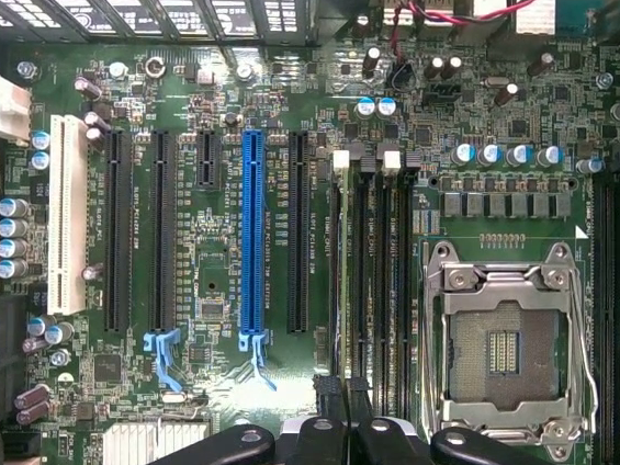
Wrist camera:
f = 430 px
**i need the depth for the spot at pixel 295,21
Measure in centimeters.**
about 18.0 cm

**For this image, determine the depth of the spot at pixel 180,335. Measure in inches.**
about 7.9 in

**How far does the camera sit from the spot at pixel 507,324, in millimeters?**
about 198 mm

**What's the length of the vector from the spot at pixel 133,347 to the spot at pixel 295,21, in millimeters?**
about 162 mm

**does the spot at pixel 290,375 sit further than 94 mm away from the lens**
yes

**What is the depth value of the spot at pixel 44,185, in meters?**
about 0.199 m

